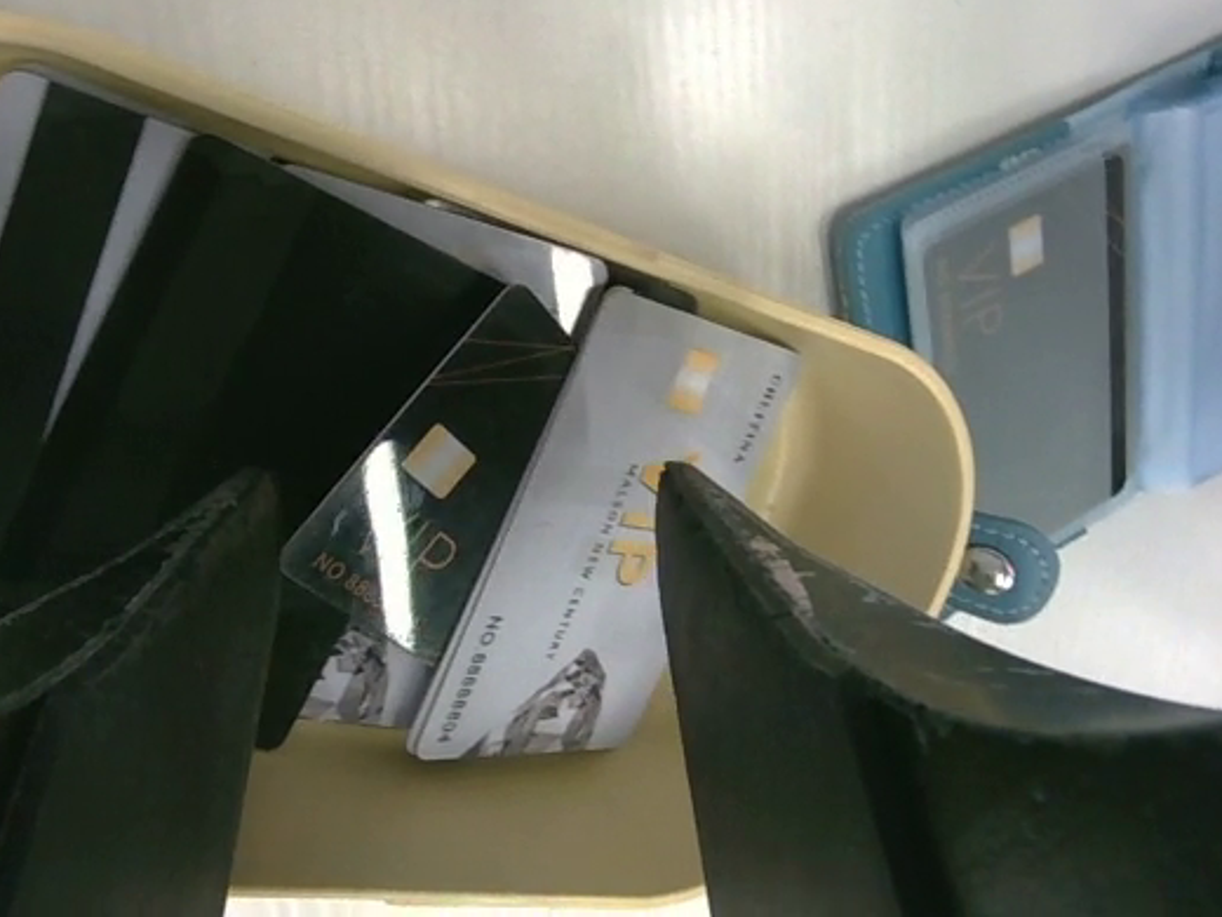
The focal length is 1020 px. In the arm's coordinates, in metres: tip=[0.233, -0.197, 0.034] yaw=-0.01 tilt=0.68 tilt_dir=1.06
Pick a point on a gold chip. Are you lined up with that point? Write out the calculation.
Gold chip: pixel (440, 457)
Spot straight below the gripper: (440, 456)
Error right in the picture ≈ 0.000 m
Error up in the picture ≈ 0.000 m
Picture right, in the arm's axes = (cos(yaw), sin(yaw)) = (cos(-0.01), sin(-0.01)) = (1.000, -0.010)
Picture up, in the arm's axes = (-sin(yaw), cos(yaw)) = (0.010, 1.000)
Move = error right × picture right + error up × picture up = 0.000 × (1.000, -0.010) + 0.000 × (0.010, 1.000) = (0.000, 0.000) m
Goal = tip + move = (0.233, -0.197) + (0.000, 0.000) = (0.233, -0.197) m
Distance to move = √(0.000² + 0.000²) = 0.000 m
Lined up (within 0.02 m)? 0.000 < 0.02, so yes
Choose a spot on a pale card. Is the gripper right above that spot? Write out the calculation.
Pale card: pixel (593, 539)
Spot straight below the gripper: (440, 456)
Error right in the picture ≈ 0.028 m
Error up in the picture ≈ -0.021 m
Picture right, in the arm's axes = (cos(yaw), sin(yaw)) = (cos(-0.01), sin(-0.01)) = (1.000, -0.010)
Picture up, in the arm's axes = (-sin(yaw), cos(yaw)) = (0.010, 1.000)
Move = error right × picture right + error up × picture up = 0.028 × (1.000, -0.010) + (-0.021) × (0.010, 1.000) = (0.028, -0.021) m
Goal = tip + move = (0.233, -0.197) + (0.028, -0.021) = (0.261, -0.218) m
Distance to move = √(0.028² + (-0.021)²) = 0.035 m
Lined up (within 0.02 m)? 0.035 ≥ 0.02, so no
